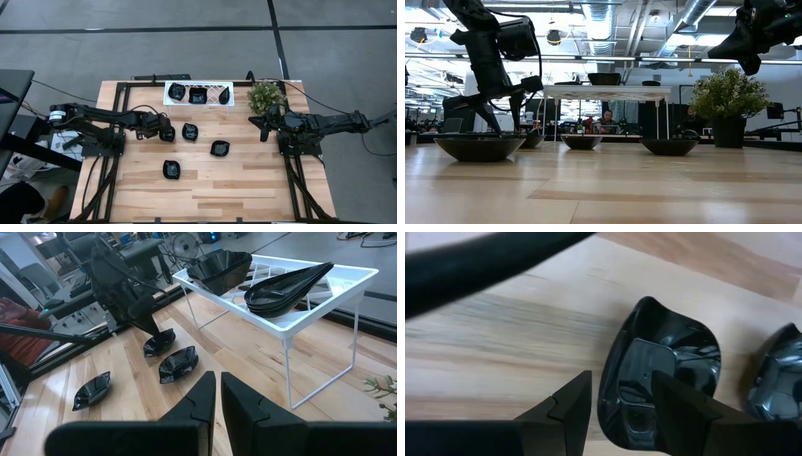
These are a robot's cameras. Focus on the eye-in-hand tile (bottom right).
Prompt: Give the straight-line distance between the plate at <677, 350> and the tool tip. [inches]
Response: 1.6 in

